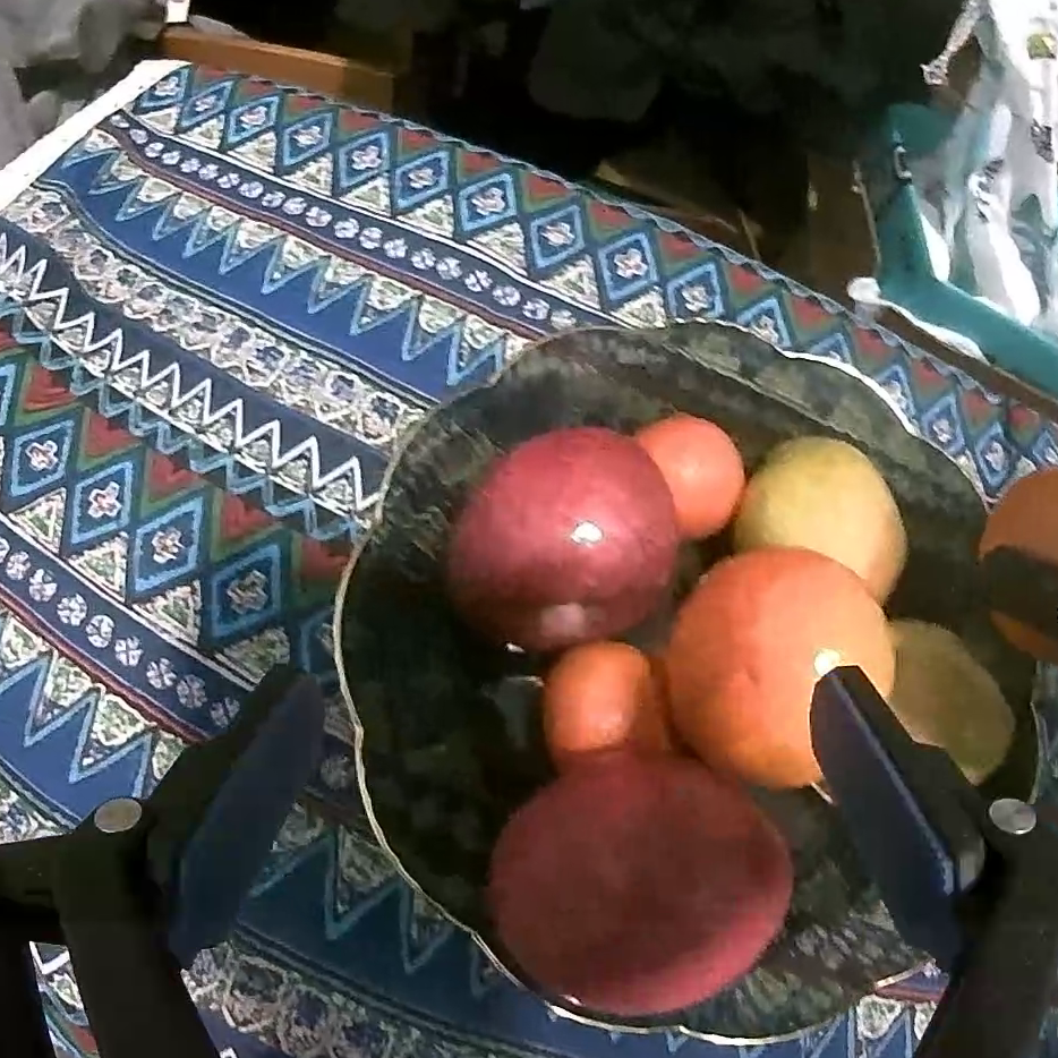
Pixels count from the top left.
Query: Scanning the image left to right, which of the glossy red apple or the yellow-green pear-like fruit @ column 821, row 509 would the arm reach last?
[A] the yellow-green pear-like fruit
[B] the glossy red apple
Result: A
Query: If the picture were reflected across its vertical centre line, is the glossy red apple then to the left or right of the pale yellow fruit @ column 953, row 697?
[A] right
[B] left
Result: A
Query: If fog creeps into the image from the top edge, which of the glossy red apple or the pale yellow fruit @ column 953, row 697 is swallowed first?
[A] the glossy red apple
[B] the pale yellow fruit
Result: A
